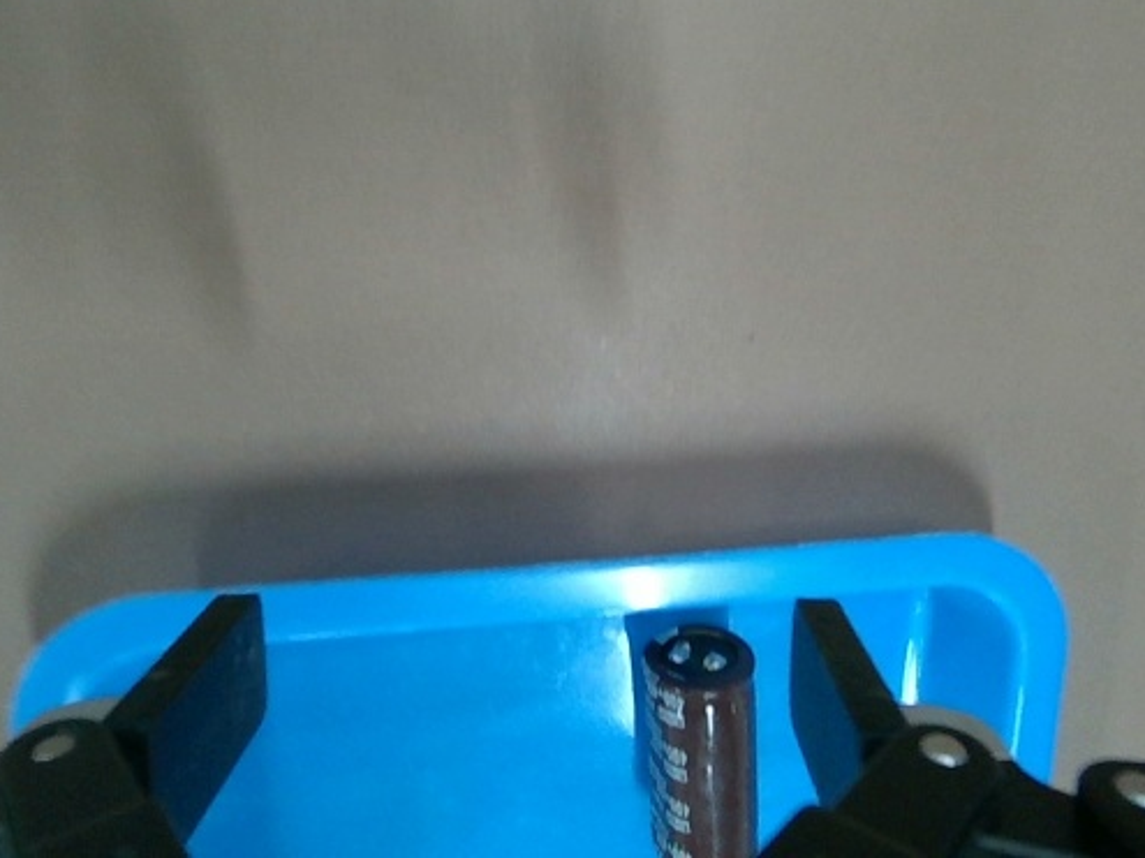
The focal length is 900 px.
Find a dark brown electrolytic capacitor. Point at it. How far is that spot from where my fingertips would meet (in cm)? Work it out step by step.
Where the fingertips would meet: at (527, 651), depth: about 16.4 cm
Dark brown electrolytic capacitor: at (702, 667), depth: about 23.8 cm
Forward = object depth - fingertip depth = 23.8 - 16.4 = 7.4 cm
Right of the fingertips: about 4.2 cm
Down from the fingertips: about 3.2 cm
Total distance = sqrt(forward^2 + right^2 + down^2) = sqrt(7.4^2 + 4.2^2 + 3.2^2) = 9.1 cm
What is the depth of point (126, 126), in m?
0.207
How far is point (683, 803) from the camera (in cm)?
23.8
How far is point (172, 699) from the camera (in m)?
0.119
